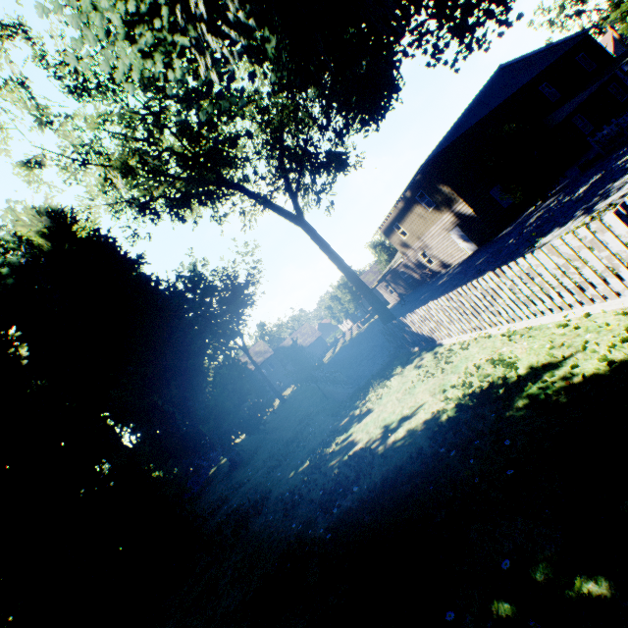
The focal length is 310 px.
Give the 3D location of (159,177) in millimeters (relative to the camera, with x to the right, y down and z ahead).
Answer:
(-9259, -8201, 18812)

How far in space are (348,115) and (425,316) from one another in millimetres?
9671

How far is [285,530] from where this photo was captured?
266 inches

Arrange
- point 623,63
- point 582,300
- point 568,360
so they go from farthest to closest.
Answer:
1. point 623,63
2. point 582,300
3. point 568,360

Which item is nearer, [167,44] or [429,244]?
[167,44]

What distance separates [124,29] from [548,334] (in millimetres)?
13849

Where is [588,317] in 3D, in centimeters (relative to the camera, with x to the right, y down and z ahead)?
(440, 6, 504)

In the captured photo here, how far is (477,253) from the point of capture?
21031 mm

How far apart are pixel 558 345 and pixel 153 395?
906 inches

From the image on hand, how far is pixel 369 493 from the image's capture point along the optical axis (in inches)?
216

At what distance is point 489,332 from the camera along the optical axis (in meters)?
7.53

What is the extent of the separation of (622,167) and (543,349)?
11553mm

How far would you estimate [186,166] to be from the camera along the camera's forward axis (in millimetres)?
19062

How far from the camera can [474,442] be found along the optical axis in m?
4.52

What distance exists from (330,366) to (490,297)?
25.2 metres

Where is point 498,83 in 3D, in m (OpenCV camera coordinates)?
(14.05, -17.48, 23.86)

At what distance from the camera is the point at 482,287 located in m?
6.82

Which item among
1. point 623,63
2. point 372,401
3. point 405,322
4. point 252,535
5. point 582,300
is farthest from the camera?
point 623,63

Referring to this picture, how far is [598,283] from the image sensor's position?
4.77 m

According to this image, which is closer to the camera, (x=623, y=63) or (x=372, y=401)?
(x=372, y=401)

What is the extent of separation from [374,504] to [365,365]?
11707mm

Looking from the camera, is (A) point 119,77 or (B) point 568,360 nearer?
(B) point 568,360

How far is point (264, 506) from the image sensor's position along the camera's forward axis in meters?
9.16
